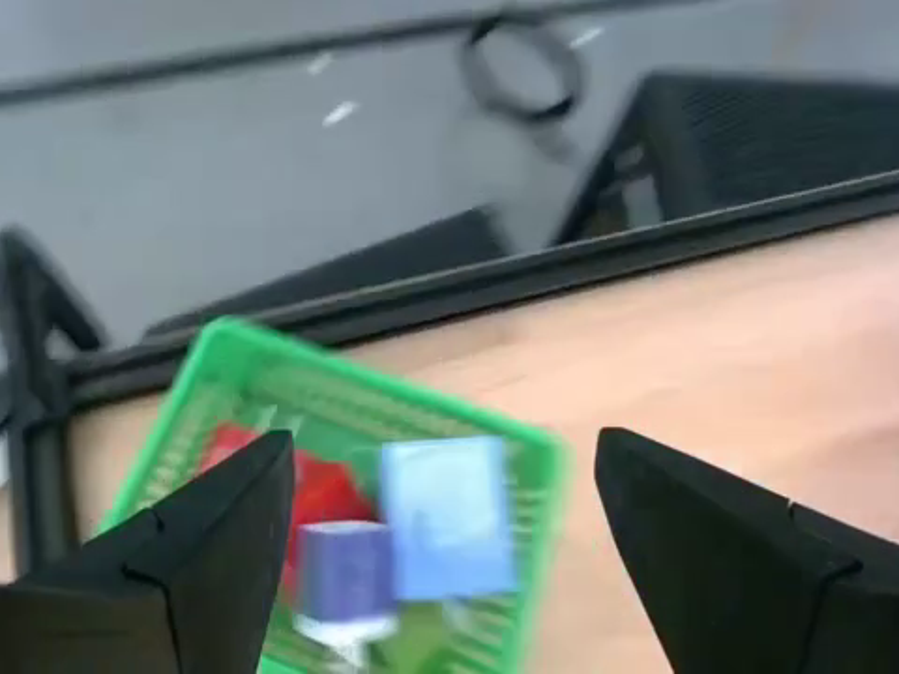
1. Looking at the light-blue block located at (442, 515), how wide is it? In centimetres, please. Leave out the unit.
4.2
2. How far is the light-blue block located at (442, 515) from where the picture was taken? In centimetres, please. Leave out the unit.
21.5
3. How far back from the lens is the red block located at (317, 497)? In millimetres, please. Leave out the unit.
225
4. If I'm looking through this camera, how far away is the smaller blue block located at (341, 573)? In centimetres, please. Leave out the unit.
19.6
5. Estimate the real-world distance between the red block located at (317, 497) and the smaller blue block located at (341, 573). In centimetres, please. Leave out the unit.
3.6
